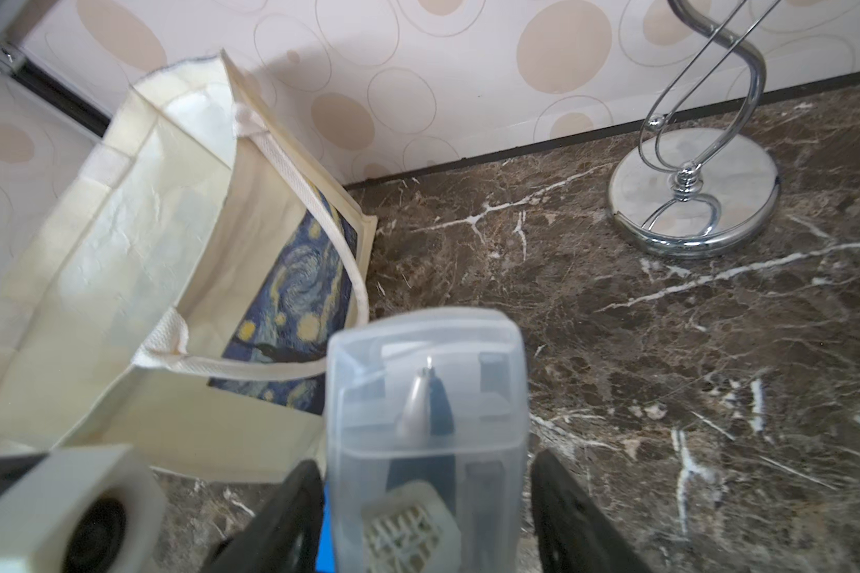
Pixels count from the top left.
The fingertips would draw level with the cream canvas bag at (91, 290) after a forward move of 24.5 centimetres.
The horizontal offset in the image from the tool tip to the cream canvas bag at (91, 290) is 34.2 centimetres to the left.
